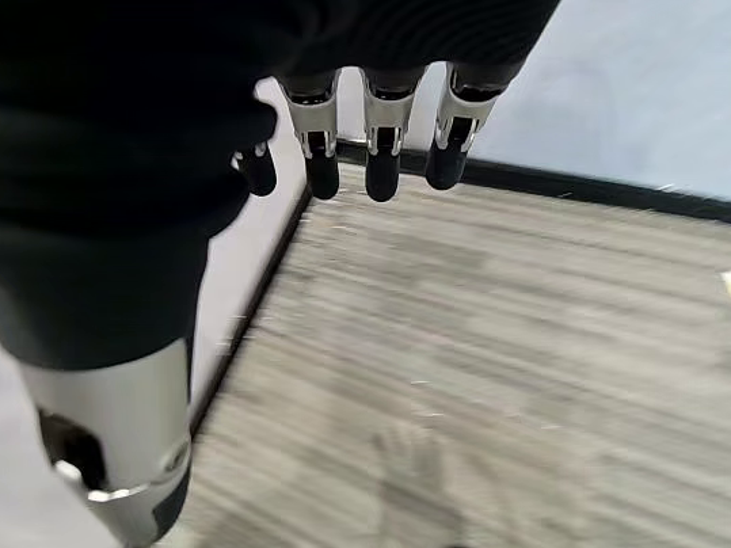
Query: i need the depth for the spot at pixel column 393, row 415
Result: 69.0cm
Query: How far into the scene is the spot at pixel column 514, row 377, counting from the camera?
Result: 69.5cm
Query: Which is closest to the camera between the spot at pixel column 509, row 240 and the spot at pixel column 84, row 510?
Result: the spot at pixel column 84, row 510
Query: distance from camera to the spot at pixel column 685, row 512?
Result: 59.8cm
